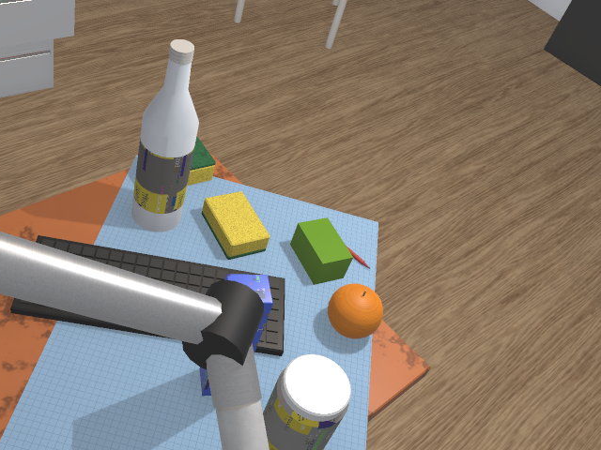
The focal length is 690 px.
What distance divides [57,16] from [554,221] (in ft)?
5.520

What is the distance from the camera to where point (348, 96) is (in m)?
2.557

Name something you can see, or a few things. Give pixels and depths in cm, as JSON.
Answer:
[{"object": "sponge", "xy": [235, 225], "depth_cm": 102.6}, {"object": "jar", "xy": [306, 404], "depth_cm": 74.3}, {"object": "block", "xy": [320, 250], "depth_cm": 101.5}, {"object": "bottle", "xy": [166, 146], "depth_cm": 90.6}]

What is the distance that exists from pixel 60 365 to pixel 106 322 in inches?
3.08

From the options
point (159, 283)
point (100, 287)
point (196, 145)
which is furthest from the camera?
point (196, 145)

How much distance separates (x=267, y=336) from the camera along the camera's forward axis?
36.36 inches

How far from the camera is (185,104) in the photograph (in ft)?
2.911

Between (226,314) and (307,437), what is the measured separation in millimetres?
236

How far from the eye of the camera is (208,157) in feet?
3.639

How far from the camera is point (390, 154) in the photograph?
2.370 meters

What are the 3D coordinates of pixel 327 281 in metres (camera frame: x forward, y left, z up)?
(1.043, -0.040, -0.086)

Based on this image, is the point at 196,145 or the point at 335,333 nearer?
the point at 335,333

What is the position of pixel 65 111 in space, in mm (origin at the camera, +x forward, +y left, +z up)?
(2096, 731, 355)

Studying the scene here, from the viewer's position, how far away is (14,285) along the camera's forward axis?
494 millimetres

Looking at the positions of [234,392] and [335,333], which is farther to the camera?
[335,333]

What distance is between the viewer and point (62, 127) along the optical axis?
80.44 inches

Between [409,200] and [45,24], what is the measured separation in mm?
1206

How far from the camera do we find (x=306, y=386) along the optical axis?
759 millimetres
